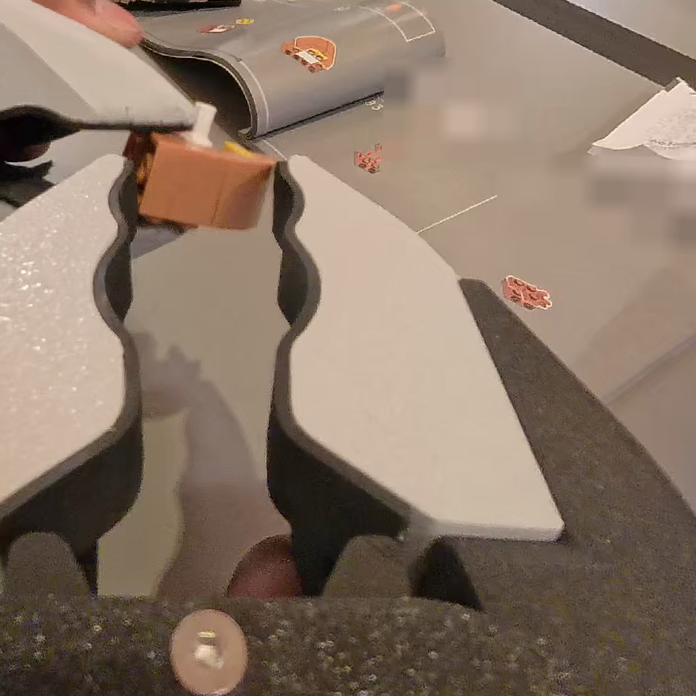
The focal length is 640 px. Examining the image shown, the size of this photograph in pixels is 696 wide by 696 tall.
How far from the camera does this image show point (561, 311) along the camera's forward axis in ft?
0.915

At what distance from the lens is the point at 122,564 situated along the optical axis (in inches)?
7.60

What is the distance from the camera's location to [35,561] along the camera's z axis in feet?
0.193

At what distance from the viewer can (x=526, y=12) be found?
0.446 m

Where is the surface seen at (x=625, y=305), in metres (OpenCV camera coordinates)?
(0.105, -0.024, 0.287)

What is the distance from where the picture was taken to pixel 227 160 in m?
0.126

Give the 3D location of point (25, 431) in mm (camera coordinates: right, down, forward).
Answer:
(-36, 9, 68)

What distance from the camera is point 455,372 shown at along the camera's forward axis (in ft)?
0.284

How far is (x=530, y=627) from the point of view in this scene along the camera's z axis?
66 millimetres

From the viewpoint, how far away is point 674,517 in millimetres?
78
